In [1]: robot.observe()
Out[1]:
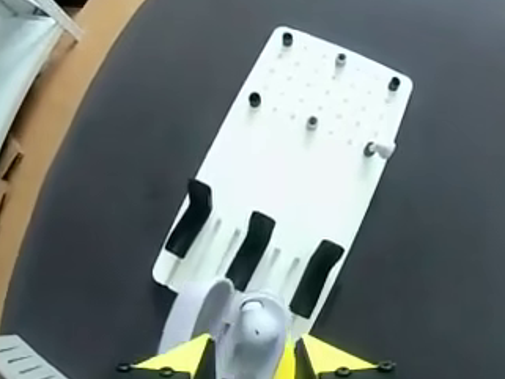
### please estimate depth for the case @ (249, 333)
About 4.3 in

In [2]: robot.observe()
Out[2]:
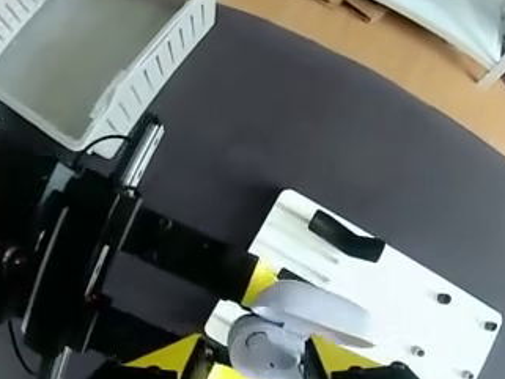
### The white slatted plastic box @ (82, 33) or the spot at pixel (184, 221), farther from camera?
The white slatted plastic box @ (82, 33)

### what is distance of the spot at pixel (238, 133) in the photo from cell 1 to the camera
About 12.6 in

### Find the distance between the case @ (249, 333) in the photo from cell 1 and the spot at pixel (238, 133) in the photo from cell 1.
About 9.3 in

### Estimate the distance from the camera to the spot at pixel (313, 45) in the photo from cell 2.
About 14.6 in

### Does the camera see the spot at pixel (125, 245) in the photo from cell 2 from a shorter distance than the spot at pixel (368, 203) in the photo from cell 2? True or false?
True

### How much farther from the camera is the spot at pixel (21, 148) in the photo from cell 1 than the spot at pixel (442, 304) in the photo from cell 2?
37.2 in

